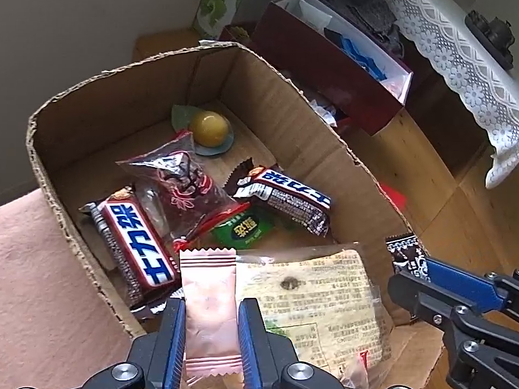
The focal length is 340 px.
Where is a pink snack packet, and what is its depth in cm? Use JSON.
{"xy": [207, 269], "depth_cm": 12.9}
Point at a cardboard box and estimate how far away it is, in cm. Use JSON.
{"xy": [292, 46], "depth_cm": 54.8}
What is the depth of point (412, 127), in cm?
82.8
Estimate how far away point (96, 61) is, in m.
0.637
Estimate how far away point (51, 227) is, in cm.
19.4
